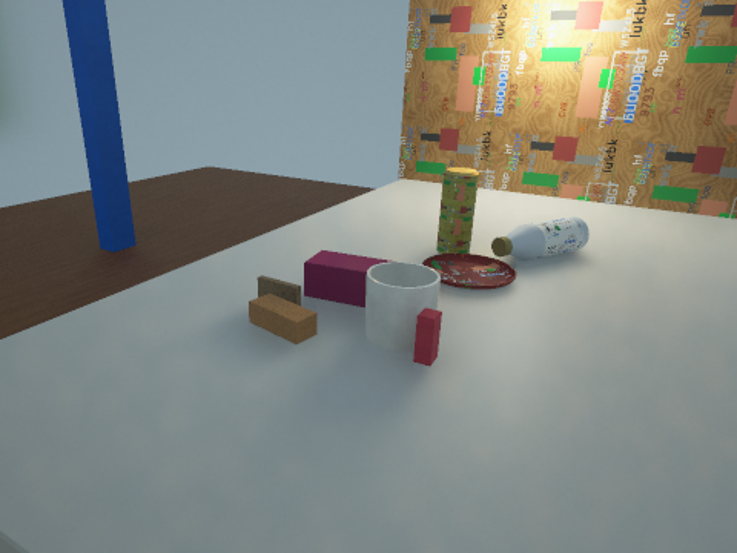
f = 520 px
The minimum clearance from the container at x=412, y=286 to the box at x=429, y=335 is 0.005 metres.
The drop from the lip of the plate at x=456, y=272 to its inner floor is 0.010 metres.
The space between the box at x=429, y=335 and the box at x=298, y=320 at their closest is 0.113 metres.
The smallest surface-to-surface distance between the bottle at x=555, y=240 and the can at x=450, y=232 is 0.037 metres.
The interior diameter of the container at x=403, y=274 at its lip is 0.071 metres.
